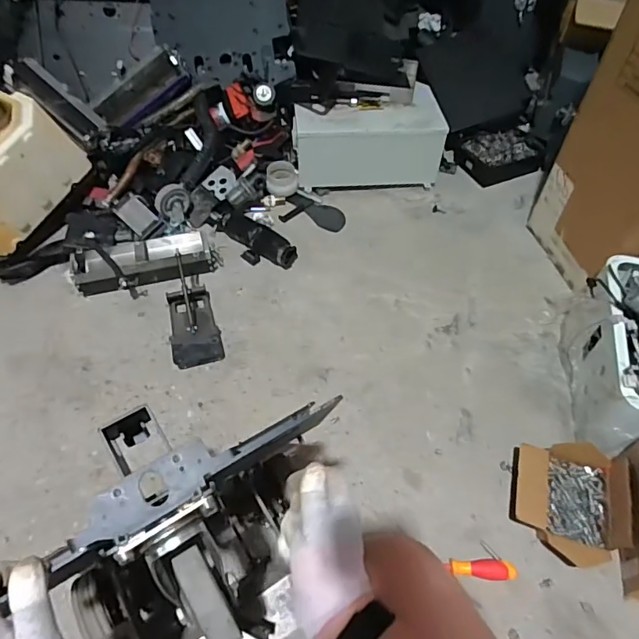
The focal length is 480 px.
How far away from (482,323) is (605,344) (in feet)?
0.96

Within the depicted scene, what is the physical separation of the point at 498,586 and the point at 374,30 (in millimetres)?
1527

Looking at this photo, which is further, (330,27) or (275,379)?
(330,27)

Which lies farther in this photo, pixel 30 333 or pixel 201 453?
pixel 30 333

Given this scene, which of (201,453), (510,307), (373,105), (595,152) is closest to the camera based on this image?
(201,453)

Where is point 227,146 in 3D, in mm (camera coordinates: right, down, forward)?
(-284, -536, 1497)

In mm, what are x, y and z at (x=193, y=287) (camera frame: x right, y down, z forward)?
(-318, -82, 1218)

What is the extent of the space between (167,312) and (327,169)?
633mm

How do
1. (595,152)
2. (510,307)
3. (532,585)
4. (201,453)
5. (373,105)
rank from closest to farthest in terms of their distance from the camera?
(201,453) < (532,585) < (595,152) < (510,307) < (373,105)

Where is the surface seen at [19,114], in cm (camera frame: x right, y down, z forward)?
(-74.8, -51.1, 120.4)

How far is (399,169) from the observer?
1436 mm

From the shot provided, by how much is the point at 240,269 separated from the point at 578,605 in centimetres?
101.6

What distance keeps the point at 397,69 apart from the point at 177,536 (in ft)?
4.97

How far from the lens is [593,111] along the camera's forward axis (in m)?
1.04

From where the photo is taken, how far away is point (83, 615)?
688 millimetres

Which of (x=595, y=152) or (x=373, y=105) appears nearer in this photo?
(x=595, y=152)

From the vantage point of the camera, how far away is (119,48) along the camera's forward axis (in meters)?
1.52

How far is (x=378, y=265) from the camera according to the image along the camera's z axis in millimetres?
1311

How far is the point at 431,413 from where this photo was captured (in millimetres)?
1038

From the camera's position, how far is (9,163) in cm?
117.6

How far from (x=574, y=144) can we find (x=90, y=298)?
1.23 m

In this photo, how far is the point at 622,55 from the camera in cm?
93.8

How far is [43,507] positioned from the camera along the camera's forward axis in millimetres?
913
